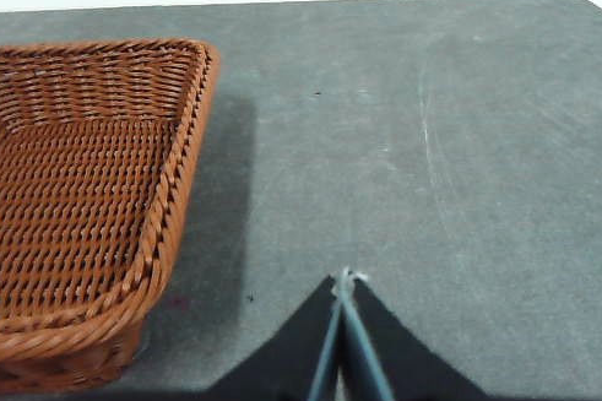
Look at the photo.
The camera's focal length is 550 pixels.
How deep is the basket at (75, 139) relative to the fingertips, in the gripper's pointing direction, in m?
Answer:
0.255
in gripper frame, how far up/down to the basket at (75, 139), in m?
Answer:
0.040 down
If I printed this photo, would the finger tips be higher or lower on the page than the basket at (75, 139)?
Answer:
Lower
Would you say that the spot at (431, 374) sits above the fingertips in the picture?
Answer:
No
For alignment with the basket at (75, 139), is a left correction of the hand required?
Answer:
Yes
